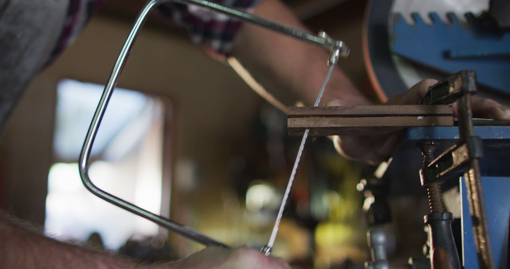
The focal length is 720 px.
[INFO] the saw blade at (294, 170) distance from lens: 57 cm
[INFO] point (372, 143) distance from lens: 68 cm
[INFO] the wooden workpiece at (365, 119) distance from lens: 54 cm
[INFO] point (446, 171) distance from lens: 51 cm
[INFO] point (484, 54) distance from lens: 73 cm
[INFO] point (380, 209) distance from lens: 68 cm
